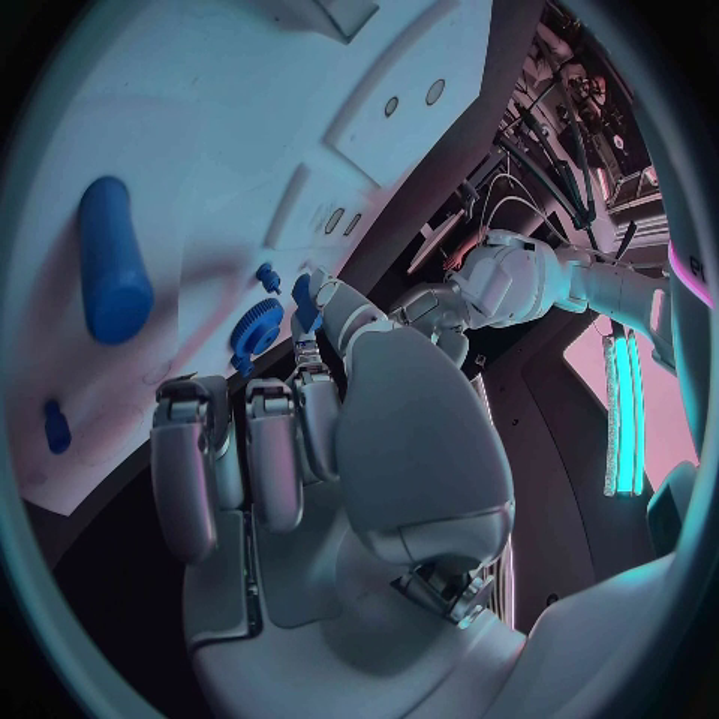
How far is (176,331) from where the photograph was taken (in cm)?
10.2

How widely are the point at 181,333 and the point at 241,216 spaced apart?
0.077 metres

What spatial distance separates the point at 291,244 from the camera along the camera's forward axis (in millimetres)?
139

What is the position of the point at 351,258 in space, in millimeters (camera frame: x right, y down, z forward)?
(-4, -124, 297)

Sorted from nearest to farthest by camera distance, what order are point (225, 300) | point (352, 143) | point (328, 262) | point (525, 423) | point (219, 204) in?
point (219, 204) → point (352, 143) → point (225, 300) → point (328, 262) → point (525, 423)

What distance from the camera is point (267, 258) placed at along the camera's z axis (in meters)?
0.139

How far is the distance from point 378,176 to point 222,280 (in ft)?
0.471

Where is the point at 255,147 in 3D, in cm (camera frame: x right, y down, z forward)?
(-4.5, -7.7, 6.6)

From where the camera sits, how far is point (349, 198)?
0.151 m

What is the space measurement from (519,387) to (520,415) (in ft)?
1.219

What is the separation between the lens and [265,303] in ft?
0.584

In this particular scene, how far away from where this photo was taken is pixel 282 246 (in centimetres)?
13.1

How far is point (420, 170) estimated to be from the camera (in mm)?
215

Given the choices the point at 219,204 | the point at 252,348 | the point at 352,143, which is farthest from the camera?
the point at 252,348

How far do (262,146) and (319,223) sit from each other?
0.080 m

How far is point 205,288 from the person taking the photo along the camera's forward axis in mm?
105

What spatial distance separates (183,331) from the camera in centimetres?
11.0

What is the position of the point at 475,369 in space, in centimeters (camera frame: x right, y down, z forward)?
(181.8, 12.0, 269.9)

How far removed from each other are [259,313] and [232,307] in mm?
30

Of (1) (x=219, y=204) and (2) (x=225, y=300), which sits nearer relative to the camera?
(1) (x=219, y=204)

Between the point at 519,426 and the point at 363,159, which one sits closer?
the point at 363,159

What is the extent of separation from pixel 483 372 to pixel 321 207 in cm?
331.1

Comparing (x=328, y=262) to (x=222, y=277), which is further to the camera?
(x=328, y=262)
